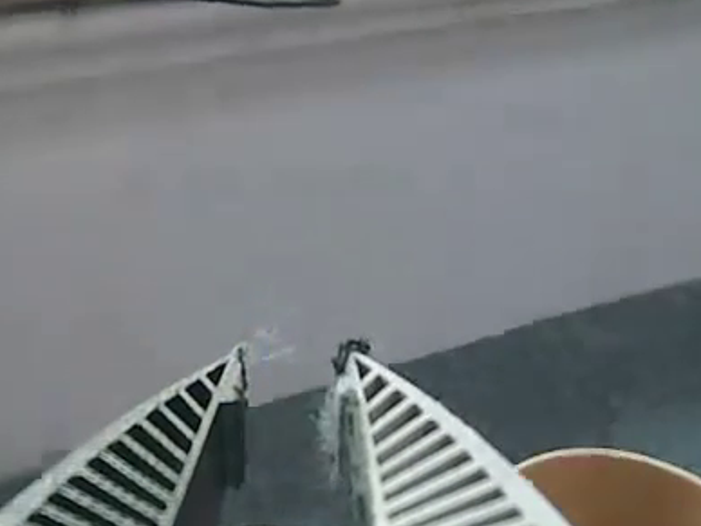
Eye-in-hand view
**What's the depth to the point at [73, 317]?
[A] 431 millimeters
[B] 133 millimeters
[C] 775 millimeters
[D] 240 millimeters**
A

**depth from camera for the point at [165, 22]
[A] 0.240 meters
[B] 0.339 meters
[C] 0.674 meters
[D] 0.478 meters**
B

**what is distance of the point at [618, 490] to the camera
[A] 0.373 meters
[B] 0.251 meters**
B

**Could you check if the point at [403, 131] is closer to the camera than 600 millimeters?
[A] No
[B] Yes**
B

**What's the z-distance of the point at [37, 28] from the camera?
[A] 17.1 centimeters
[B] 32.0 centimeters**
B

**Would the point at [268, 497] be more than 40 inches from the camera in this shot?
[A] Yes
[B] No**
B

